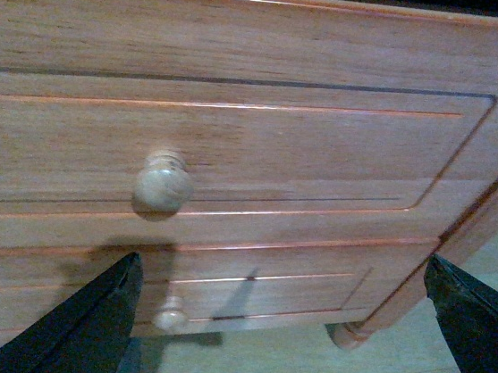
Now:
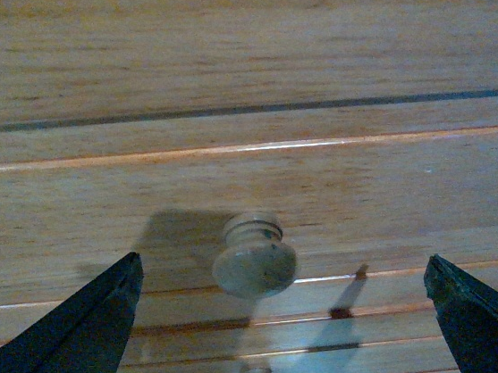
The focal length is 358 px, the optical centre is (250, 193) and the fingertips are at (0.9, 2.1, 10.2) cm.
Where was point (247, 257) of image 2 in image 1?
[154, 174]
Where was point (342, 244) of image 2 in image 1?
[229, 182]
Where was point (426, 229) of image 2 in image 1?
[286, 177]
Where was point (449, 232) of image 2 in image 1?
[302, 181]
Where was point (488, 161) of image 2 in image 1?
[317, 131]
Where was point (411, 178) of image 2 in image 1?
[270, 137]
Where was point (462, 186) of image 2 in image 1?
[304, 146]
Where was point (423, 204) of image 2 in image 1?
[281, 157]
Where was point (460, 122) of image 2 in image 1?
[294, 102]
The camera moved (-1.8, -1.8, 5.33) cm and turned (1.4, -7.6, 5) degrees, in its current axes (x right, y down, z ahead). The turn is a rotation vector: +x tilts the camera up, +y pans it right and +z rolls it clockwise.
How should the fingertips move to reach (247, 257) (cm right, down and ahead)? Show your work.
Match in image 1: (154, 174)
Lens distortion: small
With the camera's turn undone = (154, 174) rotated by (-1.4, 7.6, -5) degrees = (203, 189)
Shift in y = 189 − 257 = -68 px
Pixels from centre = 189 − 193 = -4 px
Depth = (focal length × move down − pixels from centre × move ahead) / shift = (358 × (-1.8) − (-4) × 5.33) / (-68) = (-644.4 − (-21.32)) / (-68) = -623.08 / (-68) = 9.2 cm
Right of the camera = (x − centre x) × depth / focal length = (247 − 250) × 9.2 / 358 = -0.1 cm
Down from the camera = (y − centre y) × depth / focal length = (257 − 193) × 9.2 / 358 = 1.6 cm
Offset = (right, down, depth) − fingertips = (-0.1, 1.6, 9.2) − (0.9, 2.1, 10.2) = (-1.0, -0.5, -1.0) cm
Would the fingertips close on that exact spot? yes
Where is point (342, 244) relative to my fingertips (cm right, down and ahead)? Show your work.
Match in image 1: (229, 182)
Lens distortion: small
With the camera's turn undone = (229, 182) rotated by (-1.4, 7.6, -5) degrees = (276, 191)
Shift in x = 276 − 342 = -66 px
Pixels from centre = 276 − 250 = 26 px
Depth = (focal length × move right − pixels from centre × move ahead) / shift = (358 × (-1.8) − 26 × 5.33) / (-66) = (-644.4 − 138.58) / (-66) = -782.98 / (-66) = 11.9 cm
Right of the camera = (x − centre x) × depth / focal length = (342 − 250) × 11.9 / 358 = 3.1 cm
Down from the camera = (y − centre y) × depth / focal length = (244 − 193) × 11.9 / 358 = 1.7 cm
Offset = (right, down, depth) − fingertips = (3.1, 1.7, 11.9) − (0.9, 2.1, 10.2) = (2.2, -0.4, 1.7) cm
Would the fingertips close on that exact spot? no
